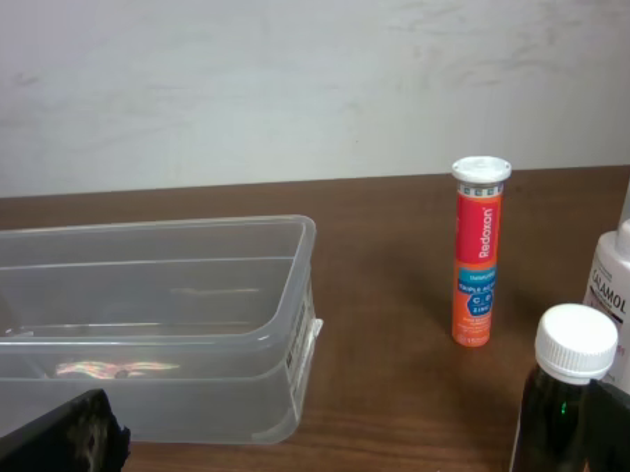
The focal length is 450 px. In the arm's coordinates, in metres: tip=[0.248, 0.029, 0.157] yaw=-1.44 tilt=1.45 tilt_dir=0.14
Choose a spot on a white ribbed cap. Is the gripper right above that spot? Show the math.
White ribbed cap: at (576, 341)
Going straight down, the gripper lands: below the picture
Offset right in the picture ≈ 0.093 m
Offset up in the picture ≈ 0.073 m
Picture right, in the arm's axes = (cos(yaw), sin(yaw)) = (cos(-1.44), sin(-1.44)) = (0.130, -0.991)
Picture up, in the arm's axes = (-sin(yaw), cos(yaw)) = (0.991, 0.130)
Move = offset right · picture right + offset up · picture up = 0.093 · (0.130, -0.991) + 0.073 · (0.991, 0.130) = (0.084, -0.083) m
New position = tip + move = (0.248, 0.029) + (0.084, -0.083) = (0.332, -0.054) m
Distance to move = √(0.084² + (-0.083)²) = 0.118 m
Lined up (within 0.02 m)? 0.118 ≥ 0.02, so no
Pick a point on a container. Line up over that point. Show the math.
Container: at (480, 173)
Going straight down, the gripper lands: below the picture
Offset right in the picture ≈ 0.085 m
Offset up in the picture ≈ 0.187 m
Picture right, in the arm's axes = (cos(yaw), sin(yaw)) = (cos(-1.44), sin(-1.44)) = (0.130, -0.991)
Picture up, in the arm's axes = (-sin(yaw), cos(yaw)) = (0.991, 0.130)
Move = offset right · picture right + offset up · picture up = 0.085 · (0.130, -0.991) + 0.187 · (0.991, 0.130) = (0.196, -0.060) m
New position = tip + move = (0.248, 0.029) + (0.196, -0.060) = (0.444, -0.031) m
Distance to move = √(0.196² + (-0.060)²) = 0.205 m
Lined up to begin with (within 0.02 m)? 0.205 ≥ 0.02, so no
